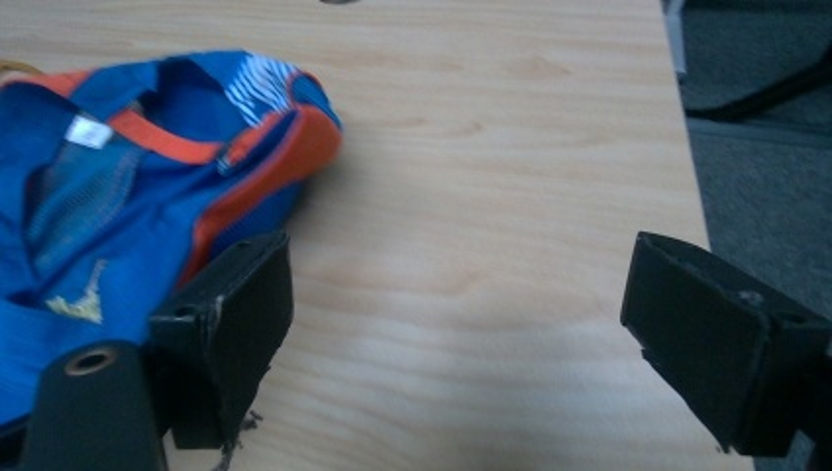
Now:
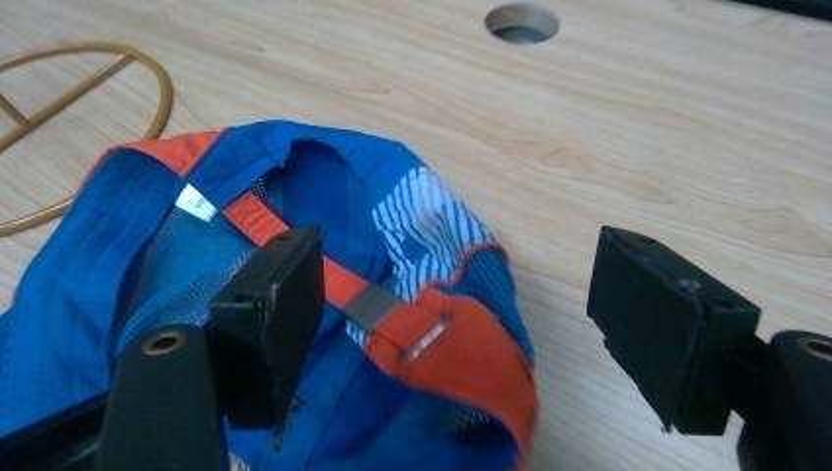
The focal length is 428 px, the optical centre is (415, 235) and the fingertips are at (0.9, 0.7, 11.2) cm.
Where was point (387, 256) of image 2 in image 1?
[244, 122]
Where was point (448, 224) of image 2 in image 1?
[275, 73]
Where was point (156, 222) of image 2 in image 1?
[50, 153]
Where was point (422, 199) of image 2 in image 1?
[258, 66]
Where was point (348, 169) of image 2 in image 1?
[212, 88]
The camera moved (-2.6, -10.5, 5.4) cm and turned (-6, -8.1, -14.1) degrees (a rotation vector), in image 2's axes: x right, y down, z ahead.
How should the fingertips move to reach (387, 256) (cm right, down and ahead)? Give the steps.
In image 1: (244, 122)
Lens distortion: small
Without the rotation = (244, 122) rotated by (6, 8.1, 14.1) degrees = (343, 47)
Shift in y = 47 − 256 = -209 px
Pixels from centre = 47 − 235 = -188 px
Depth = (focal length × move down − pixels from centre × move ahead) ÷ shift = (428 × (-10.5) − (-188) × 5.4) ÷ (-209) = (-4494 − (-1015.2)) ÷ (-209) = -3478.8 ÷ (-209) = 16.6 cm
Right of the camera = (x − centre x) × depth ÷ focal length = (387 − 415) × 16.6 ÷ 428 = -1.1 cm
Down from the camera = (y − centre y) × depth ÷ focal length = (256 − 235) × 16.6 ÷ 428 = 0.8 cm
From the fingertips = (right, down, depth) − fingertips = (-1.1, 0.8, 16.6) − (0.9, 0.7, 11.2) = (-2.0, 0.1, 5.4) cm
Would closing now pinch that exact spot? no
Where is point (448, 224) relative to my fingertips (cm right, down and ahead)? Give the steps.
In image 1: (275, 73)
Lens distortion: small
Without the rotation = (275, 73) rotated by (6, 8.1, 14.1) degrees = (383, 2)
Shift in y = 2 − 224 = -222 px
Pixels from centre = 2 − 235 = -233 px
Depth = (focal length × move down − pixels from centre × move ahead) ÷ shift = (428 × (-10.5) − (-233) × 5.4) ÷ (-222) = (-4494 − (-1258.2)) ÷ (-222) = -3235.8 ÷ (-222) = 14.6 cm
Right of the camera = (x − centre x) × depth ÷ focal length = (448 − 415) × 14.6 ÷ 428 = 1.1 cm
Down from the camera = (y − centre y) × depth ÷ focal length = (224 − 235) × 14.6 ÷ 428 = -0.4 cm
From the fingertips = (right, down, depth) − fingertips = (1.1, -0.4, 14.6) − (0.9, 0.7, 11.2) = (0.2, -1.1, 3.4) cm
Would closing now pinch that exact spot? no
